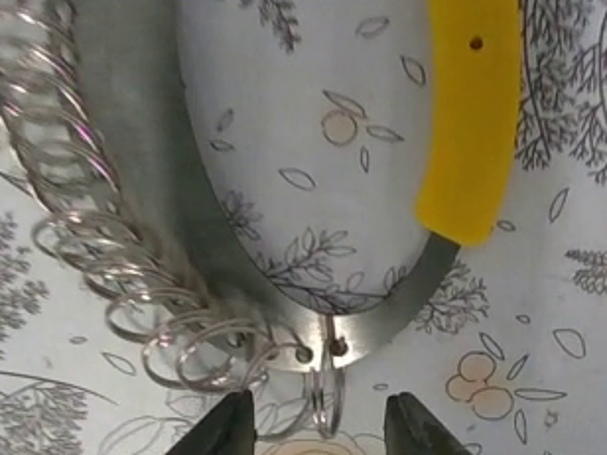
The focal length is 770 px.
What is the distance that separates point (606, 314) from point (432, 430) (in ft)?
0.235

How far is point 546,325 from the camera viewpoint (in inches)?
6.71

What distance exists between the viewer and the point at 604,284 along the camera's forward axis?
16.7 cm

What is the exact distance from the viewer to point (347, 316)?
0.174 meters

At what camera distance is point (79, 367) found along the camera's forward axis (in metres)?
0.186

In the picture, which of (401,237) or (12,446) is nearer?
(401,237)

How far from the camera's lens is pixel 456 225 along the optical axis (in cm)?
16.4

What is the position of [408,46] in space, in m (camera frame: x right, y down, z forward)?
(0.022, -0.037, 0.162)

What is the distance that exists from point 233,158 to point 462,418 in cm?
8.0

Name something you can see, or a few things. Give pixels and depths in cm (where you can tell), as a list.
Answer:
- yellow sleeve (462, 26): 15.5 cm
- keyring (347, 345)

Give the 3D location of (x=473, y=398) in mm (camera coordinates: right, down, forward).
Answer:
(40, 40, 176)

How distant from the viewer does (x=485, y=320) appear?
0.172m

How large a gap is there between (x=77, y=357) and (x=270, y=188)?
0.063m

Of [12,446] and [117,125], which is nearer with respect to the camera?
[117,125]

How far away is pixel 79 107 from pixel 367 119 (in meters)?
0.062

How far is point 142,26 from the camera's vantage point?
0.540ft

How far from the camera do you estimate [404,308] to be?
17.2 cm
